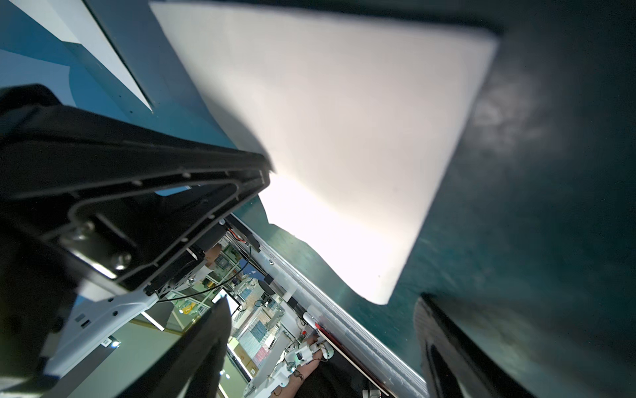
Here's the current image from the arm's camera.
> Please state the horizontal and vertical adjustment that aligns the gripper's axis with the paper at (349, 94). [centimeters] Use signs: + is right and up.
[1, 8]
> What depth would a depth sensor at the camera report for the paper at (349, 94) (centimeters)?
5
